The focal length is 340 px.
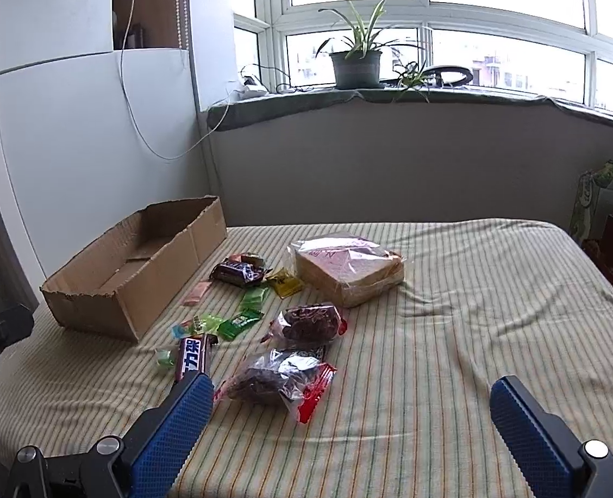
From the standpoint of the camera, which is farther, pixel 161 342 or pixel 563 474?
pixel 161 342

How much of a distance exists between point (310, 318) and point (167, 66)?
80.1 cm

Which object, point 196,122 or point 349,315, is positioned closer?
point 349,315

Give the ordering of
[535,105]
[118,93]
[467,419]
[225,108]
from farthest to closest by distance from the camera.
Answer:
[225,108]
[535,105]
[118,93]
[467,419]

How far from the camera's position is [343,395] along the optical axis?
0.23 meters

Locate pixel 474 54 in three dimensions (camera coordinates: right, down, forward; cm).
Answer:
(73.8, -93.9, 123.0)

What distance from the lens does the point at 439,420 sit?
193 millimetres

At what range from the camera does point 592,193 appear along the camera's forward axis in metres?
0.64

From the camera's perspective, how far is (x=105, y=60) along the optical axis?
52.4 cm

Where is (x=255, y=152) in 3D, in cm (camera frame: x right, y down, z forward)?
(-14.8, -27.1, 91.0)

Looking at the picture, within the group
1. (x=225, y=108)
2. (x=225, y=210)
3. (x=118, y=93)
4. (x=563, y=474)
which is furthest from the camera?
(x=225, y=210)

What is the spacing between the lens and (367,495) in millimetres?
156

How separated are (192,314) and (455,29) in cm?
157.8

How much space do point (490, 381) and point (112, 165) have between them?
28.76 inches

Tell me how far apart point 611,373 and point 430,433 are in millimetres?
173

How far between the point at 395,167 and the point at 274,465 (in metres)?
0.78

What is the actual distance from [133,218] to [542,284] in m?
0.60

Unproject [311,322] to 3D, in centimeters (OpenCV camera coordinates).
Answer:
(0.3, 5.9, 26.9)

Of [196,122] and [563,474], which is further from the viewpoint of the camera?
[196,122]

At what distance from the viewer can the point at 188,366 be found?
0.25 meters

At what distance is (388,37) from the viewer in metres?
1.30

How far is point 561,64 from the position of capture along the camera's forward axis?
1.10 m

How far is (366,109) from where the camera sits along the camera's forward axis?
782 mm
